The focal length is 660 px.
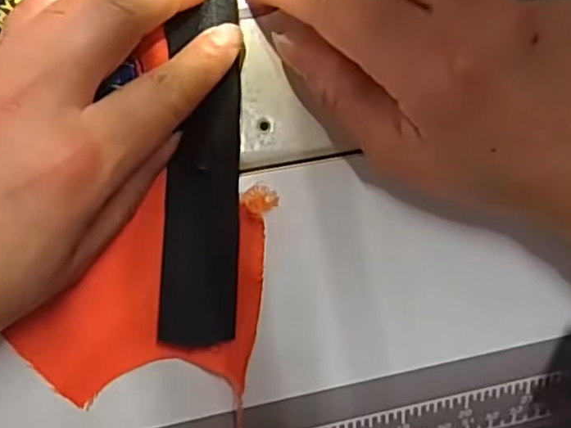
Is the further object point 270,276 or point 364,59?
point 270,276

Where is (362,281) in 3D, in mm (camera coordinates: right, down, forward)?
(28, 25, 246)

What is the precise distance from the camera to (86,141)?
182 mm

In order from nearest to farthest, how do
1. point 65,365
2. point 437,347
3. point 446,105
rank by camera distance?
1. point 446,105
2. point 65,365
3. point 437,347

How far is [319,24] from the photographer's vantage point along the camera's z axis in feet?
0.66

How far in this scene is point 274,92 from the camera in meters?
0.24

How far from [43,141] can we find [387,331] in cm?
14.0

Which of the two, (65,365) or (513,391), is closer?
(65,365)

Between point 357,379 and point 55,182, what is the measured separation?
131mm

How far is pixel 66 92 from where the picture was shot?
0.18 metres

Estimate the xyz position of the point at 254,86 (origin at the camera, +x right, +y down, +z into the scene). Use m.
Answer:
(-0.011, -0.047, 0.240)

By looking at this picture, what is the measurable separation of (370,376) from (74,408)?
106mm

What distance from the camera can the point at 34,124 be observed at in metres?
0.18

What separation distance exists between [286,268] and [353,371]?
0.04 meters

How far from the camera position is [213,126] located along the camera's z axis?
9.09 inches

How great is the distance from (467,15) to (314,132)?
76mm

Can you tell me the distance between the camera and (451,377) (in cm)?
25.2

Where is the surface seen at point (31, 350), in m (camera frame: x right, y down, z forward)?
(-0.087, 0.047, 0.221)

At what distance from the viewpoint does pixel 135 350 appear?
0.746 ft

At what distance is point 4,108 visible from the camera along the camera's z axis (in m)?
0.17

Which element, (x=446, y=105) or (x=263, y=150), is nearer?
(x=446, y=105)

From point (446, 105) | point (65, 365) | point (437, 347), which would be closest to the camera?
point (446, 105)
